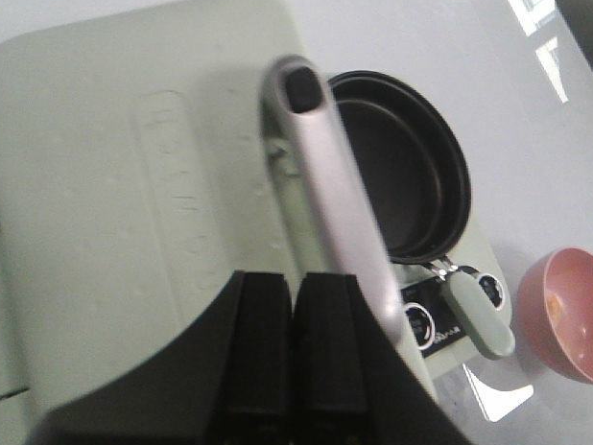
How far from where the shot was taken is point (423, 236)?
381 mm

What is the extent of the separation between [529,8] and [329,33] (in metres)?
0.428

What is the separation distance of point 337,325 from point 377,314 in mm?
124

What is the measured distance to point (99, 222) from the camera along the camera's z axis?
22.6 centimetres

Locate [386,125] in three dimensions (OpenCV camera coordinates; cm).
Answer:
(7.9, -8.6, 41.4)

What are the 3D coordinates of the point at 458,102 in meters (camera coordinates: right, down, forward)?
(0.196, -0.146, 0.572)

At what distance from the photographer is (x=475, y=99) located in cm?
59.0

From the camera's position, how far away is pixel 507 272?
514mm

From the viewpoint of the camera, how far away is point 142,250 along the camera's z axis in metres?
0.227

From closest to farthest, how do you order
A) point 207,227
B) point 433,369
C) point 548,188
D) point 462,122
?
point 207,227
point 433,369
point 462,122
point 548,188

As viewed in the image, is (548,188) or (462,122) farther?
(548,188)

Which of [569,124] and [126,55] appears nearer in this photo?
[126,55]

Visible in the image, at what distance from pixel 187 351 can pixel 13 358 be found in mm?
176

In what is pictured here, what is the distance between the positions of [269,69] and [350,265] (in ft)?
0.316

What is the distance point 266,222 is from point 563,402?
16.43 inches

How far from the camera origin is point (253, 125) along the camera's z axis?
257mm

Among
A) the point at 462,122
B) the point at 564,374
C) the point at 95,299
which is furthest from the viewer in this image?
the point at 462,122

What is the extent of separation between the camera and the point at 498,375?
460 millimetres

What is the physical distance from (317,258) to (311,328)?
14.6cm

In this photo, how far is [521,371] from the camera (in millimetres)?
477

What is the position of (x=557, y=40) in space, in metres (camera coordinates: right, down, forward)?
(0.413, -0.289, 0.748)

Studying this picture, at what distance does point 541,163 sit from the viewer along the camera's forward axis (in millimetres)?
613

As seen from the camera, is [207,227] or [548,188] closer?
[207,227]
